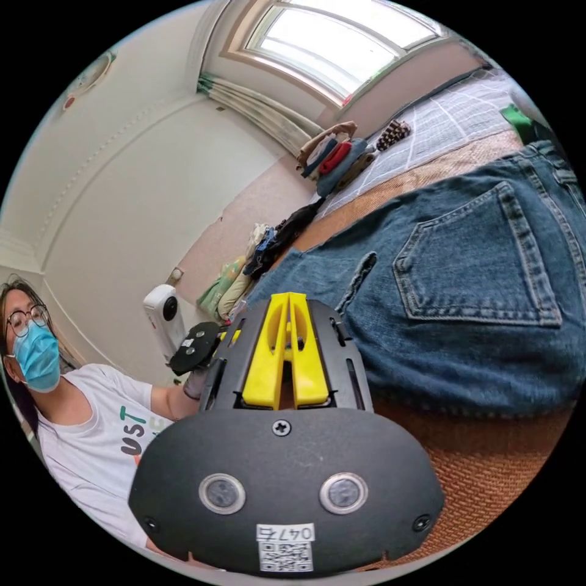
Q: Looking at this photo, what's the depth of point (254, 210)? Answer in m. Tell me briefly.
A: Relative to the camera, point (254, 210) sits at a depth of 2.278 meters.
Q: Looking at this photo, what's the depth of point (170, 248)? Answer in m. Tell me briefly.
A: Relative to the camera, point (170, 248) sits at a depth of 1.625 meters.
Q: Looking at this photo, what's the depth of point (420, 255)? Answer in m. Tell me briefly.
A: Relative to the camera, point (420, 255) sits at a depth of 0.257 meters.
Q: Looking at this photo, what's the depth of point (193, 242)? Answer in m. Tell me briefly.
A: Relative to the camera, point (193, 242) sits at a depth of 1.785 meters.
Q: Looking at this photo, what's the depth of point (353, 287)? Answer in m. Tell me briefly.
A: Relative to the camera, point (353, 287) sits at a depth of 0.348 meters.
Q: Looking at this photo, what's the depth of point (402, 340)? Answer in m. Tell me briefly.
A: Relative to the camera, point (402, 340) sits at a depth of 0.218 meters.
